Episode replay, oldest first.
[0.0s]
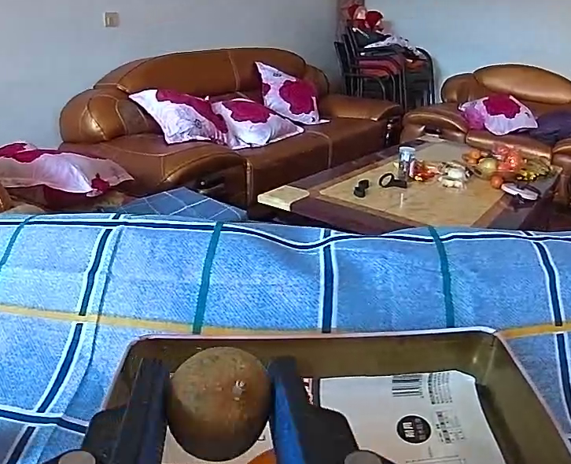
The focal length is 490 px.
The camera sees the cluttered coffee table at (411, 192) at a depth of 1.59 m.
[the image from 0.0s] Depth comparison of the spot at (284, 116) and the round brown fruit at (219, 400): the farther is the spot at (284, 116).
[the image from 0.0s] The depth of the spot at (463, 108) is 3.15 m.
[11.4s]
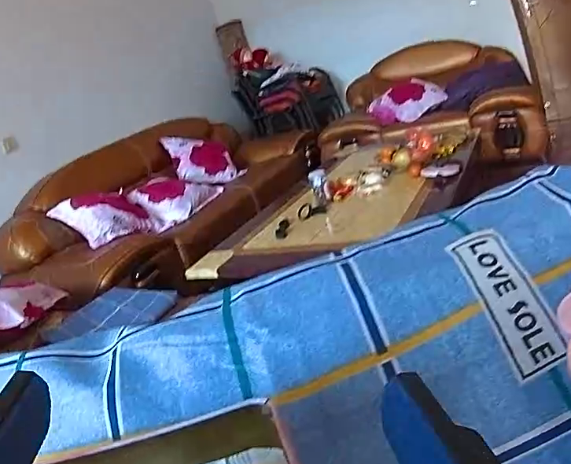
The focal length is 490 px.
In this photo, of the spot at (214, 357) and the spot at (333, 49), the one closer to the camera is the spot at (214, 357).
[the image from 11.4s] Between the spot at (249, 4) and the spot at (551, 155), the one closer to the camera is the spot at (551, 155).
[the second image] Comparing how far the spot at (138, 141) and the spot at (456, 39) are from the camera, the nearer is the spot at (138, 141).
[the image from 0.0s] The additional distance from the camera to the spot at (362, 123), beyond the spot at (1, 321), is 2.79 m.
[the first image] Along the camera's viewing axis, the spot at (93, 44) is 2.36 m out.
